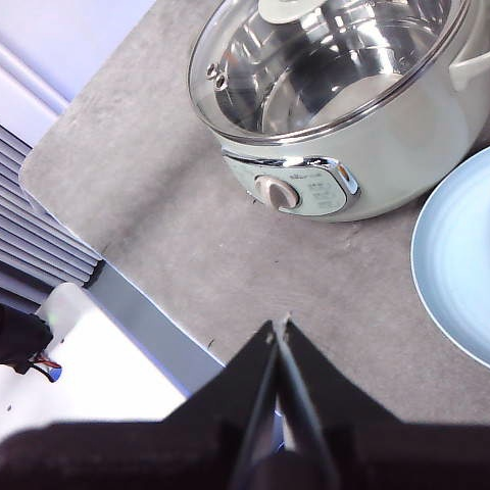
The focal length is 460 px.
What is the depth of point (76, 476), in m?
0.05
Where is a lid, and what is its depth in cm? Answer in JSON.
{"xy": [322, 61], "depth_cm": 47.0}
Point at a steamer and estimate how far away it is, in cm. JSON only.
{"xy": [423, 113], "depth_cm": 32.4}
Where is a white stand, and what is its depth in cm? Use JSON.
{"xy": [98, 368], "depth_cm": 48.9}
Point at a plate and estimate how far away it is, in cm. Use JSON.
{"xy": [464, 275], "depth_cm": 35.8}
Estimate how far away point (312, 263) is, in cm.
43.0
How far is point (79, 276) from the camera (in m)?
1.69
